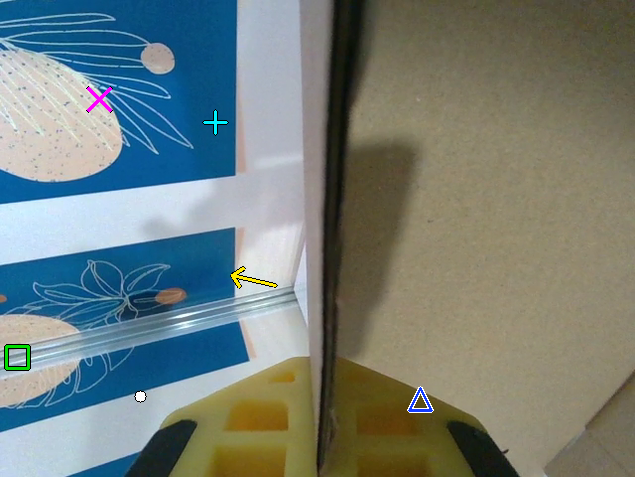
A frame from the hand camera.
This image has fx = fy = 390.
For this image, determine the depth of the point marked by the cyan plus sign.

52.1 centimetres

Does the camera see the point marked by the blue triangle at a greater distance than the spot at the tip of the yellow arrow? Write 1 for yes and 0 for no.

0

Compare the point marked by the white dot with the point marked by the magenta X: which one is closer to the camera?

the point marked by the magenta X

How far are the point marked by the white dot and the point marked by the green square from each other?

24.8 centimetres

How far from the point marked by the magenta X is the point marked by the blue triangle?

49.6 centimetres

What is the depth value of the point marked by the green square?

75.1 centimetres

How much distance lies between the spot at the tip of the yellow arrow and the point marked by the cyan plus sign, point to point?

38.1 centimetres

